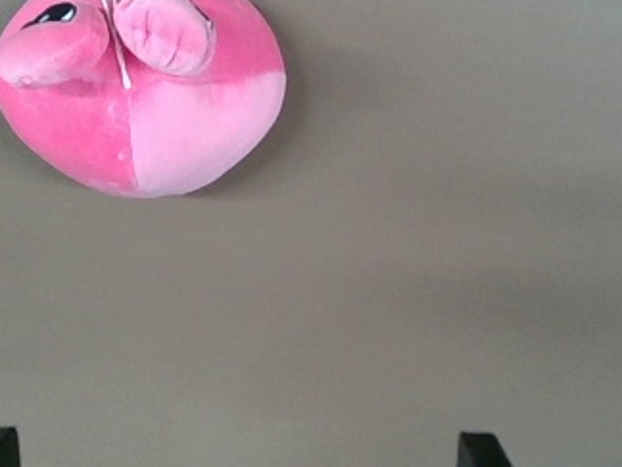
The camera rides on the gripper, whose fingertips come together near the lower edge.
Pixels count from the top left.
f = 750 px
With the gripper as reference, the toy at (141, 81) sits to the left.
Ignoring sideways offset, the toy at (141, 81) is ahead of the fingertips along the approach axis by 0.271 metres.
